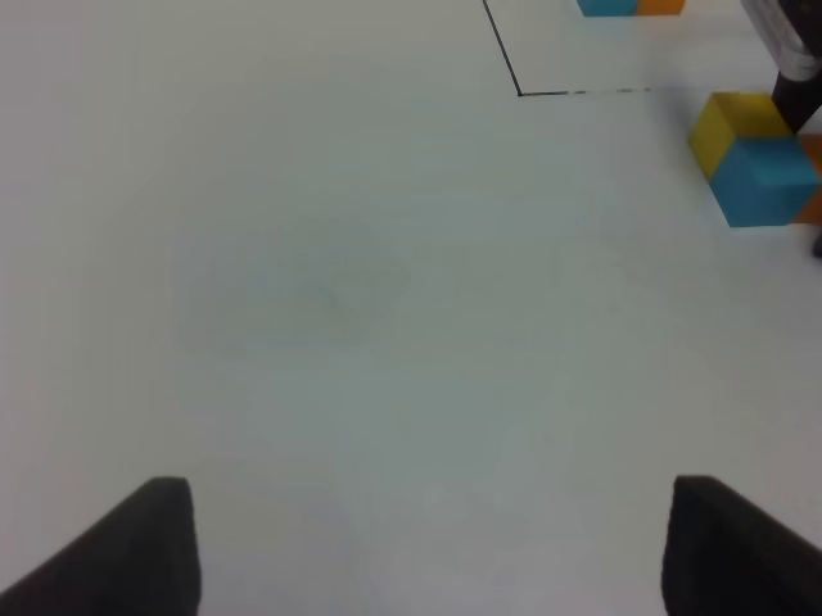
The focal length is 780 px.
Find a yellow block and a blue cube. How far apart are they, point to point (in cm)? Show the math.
Yellow block: at (732, 116), depth ≈ 48.2 cm
Blue cube: at (766, 179), depth ≈ 45.3 cm
Difference in the image plane ≈ 4.4 cm
Depth difference = 48.2 − 45.3 = 2.9 cm
Distance = √(difference in the image plane² + depth difference²) = √(4.4² + 2.9²) = 5.3 cm
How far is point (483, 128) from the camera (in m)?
0.503
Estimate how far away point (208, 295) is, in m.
0.400
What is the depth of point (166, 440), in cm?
35.2
